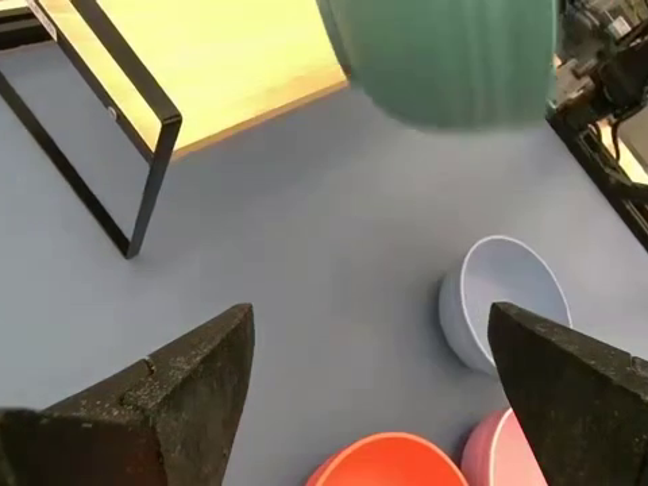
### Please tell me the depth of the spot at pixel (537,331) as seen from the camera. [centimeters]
9 centimeters

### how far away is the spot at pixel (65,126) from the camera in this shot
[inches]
14 inches

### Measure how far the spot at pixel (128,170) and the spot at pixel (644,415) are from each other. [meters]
0.38 meters

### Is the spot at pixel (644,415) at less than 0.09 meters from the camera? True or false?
true

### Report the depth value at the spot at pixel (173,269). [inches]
14 inches

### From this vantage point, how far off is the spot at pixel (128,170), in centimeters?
37 centimeters

